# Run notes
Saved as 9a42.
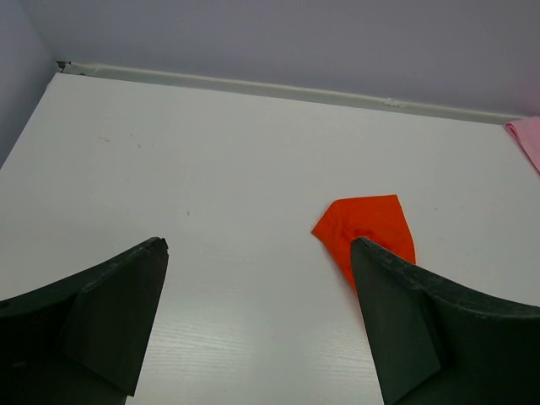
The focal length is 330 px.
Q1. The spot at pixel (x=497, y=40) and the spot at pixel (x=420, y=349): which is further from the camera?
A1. the spot at pixel (x=497, y=40)

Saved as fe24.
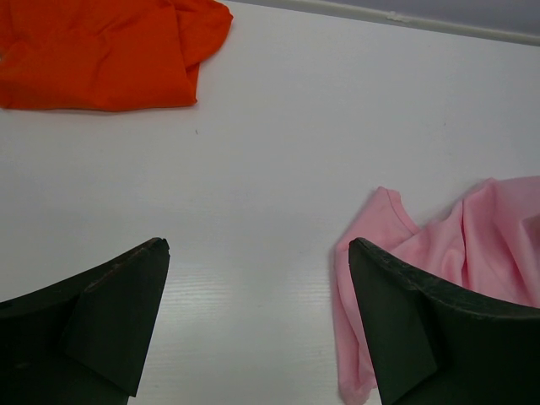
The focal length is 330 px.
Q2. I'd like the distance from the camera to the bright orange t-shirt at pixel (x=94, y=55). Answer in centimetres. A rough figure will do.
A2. 41 centimeters

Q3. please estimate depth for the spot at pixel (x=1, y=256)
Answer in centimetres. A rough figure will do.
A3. 34 centimeters

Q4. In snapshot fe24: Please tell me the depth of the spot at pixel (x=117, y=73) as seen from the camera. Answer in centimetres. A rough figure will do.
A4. 40 centimeters

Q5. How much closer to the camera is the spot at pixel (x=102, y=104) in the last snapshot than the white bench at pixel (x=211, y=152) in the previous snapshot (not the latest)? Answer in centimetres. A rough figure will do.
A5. 11 centimeters

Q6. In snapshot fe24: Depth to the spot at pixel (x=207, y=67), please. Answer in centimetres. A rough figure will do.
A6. 46 centimeters

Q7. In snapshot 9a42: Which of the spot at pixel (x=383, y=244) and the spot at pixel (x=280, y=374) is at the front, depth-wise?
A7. the spot at pixel (x=280, y=374)

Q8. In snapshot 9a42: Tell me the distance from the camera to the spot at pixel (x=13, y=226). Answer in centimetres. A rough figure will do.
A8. 43 centimeters

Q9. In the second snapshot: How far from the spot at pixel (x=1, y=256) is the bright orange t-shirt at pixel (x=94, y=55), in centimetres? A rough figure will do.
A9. 26 centimeters

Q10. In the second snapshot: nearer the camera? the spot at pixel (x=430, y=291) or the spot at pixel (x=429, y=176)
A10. the spot at pixel (x=430, y=291)

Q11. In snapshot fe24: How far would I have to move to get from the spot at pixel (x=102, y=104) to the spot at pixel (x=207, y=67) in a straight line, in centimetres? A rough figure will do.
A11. 15 centimeters

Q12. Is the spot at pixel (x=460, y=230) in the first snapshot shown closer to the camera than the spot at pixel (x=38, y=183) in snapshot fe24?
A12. no

